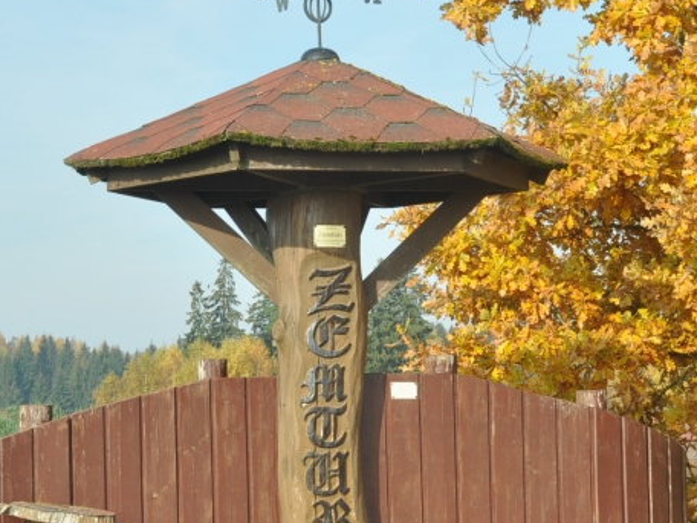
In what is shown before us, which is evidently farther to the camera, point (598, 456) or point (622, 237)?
point (622, 237)

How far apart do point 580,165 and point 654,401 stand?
1863 mm

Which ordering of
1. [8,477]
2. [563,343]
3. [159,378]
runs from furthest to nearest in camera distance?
[159,378], [563,343], [8,477]

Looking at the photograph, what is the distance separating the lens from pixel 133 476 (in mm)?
6320

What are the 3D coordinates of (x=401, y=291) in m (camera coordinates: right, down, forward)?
(1.65, 0.95, 40.58)

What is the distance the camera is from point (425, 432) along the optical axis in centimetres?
672

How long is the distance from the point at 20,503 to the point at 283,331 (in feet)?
5.02

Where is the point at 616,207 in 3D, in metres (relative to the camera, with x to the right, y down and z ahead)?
(1.78, -0.36, 8.69)

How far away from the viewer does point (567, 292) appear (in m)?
8.68

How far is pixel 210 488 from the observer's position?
645cm

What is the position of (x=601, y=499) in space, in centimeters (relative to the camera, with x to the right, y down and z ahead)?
(135, 126, 684)

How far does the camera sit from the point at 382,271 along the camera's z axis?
665 centimetres

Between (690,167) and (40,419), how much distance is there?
13.7 feet

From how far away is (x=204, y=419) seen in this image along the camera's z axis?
6486 mm

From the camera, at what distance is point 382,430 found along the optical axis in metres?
6.67

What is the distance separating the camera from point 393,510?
663 cm

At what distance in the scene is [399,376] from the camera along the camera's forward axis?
6732 millimetres

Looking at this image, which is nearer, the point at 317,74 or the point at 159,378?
the point at 317,74

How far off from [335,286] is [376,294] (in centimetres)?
27

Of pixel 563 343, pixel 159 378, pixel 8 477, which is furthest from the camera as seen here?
pixel 159 378

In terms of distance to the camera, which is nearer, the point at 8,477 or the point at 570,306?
the point at 8,477

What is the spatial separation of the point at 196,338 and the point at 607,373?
4089 centimetres

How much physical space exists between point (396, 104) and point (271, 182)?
75cm
